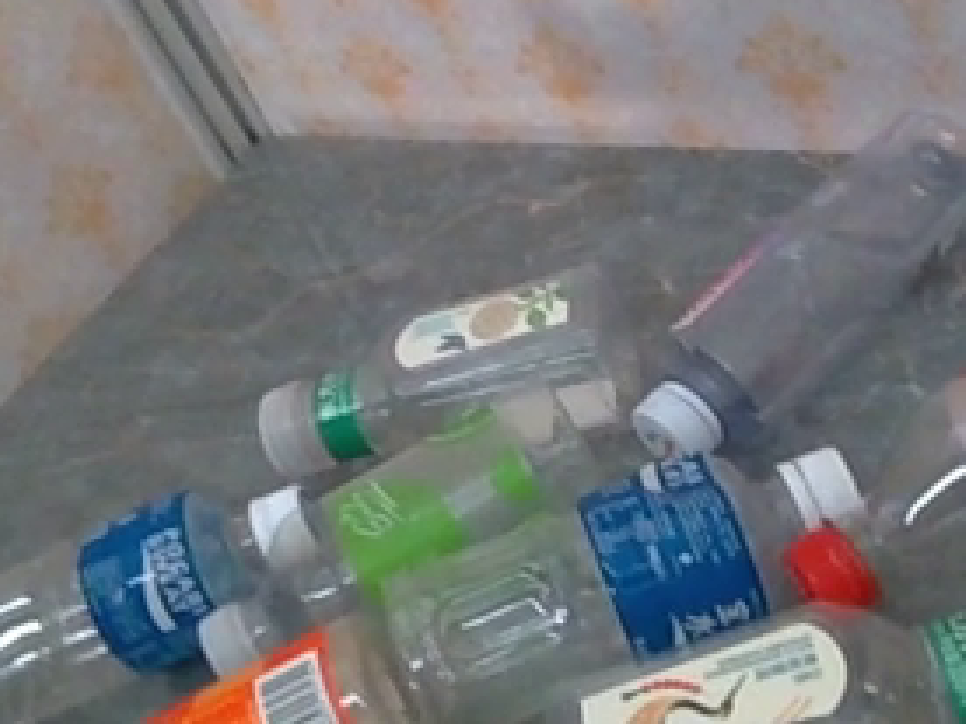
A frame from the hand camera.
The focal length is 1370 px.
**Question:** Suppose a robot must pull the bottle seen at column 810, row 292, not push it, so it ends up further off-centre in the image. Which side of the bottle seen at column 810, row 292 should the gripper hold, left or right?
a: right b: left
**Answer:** a: right

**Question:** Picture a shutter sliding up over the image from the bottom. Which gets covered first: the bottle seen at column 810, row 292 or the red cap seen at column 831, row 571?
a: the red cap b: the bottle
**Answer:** a: the red cap

